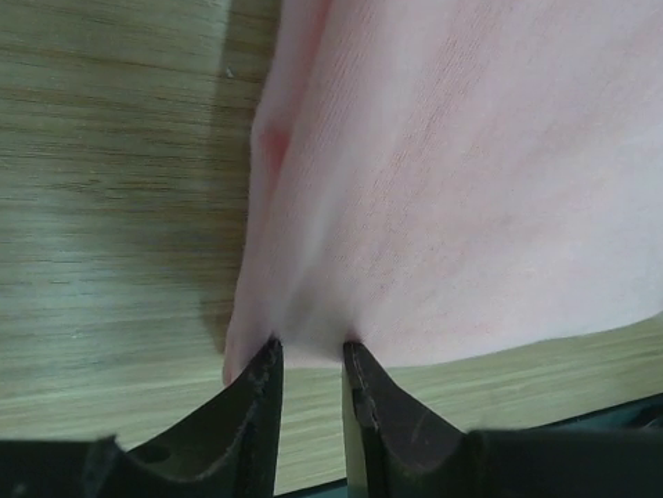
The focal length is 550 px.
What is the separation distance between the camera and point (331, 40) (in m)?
0.090

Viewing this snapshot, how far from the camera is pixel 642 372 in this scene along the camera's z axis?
33.4cm

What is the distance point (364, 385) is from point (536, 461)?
0.242 feet

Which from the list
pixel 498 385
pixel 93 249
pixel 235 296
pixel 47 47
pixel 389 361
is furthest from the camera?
pixel 498 385

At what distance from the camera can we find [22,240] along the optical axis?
97 millimetres

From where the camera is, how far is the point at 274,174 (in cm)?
10.6

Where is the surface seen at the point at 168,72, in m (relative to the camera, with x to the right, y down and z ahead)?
(-0.026, -0.028, 0.088)

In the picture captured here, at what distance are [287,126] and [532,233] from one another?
8.7 cm

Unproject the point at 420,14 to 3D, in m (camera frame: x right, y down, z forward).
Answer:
(0.015, -0.039, 0.092)

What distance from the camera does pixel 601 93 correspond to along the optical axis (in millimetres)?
125

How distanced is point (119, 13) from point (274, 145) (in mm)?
34

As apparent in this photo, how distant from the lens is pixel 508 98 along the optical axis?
0.115 metres

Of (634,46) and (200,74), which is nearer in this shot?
(200,74)

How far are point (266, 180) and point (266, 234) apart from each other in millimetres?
12

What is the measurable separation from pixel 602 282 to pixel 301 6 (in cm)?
16.0

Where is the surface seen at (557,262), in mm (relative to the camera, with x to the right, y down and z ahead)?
(72, 4, 173)

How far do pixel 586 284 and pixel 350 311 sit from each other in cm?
9.6

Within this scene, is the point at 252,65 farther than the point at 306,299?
No

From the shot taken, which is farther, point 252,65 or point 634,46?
point 634,46

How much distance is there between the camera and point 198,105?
94 millimetres

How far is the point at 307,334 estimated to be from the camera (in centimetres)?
14.5

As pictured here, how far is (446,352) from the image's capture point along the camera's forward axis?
0.185 metres

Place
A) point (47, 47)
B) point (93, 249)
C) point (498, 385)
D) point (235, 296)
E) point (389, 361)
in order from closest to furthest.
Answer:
point (47, 47), point (93, 249), point (235, 296), point (389, 361), point (498, 385)
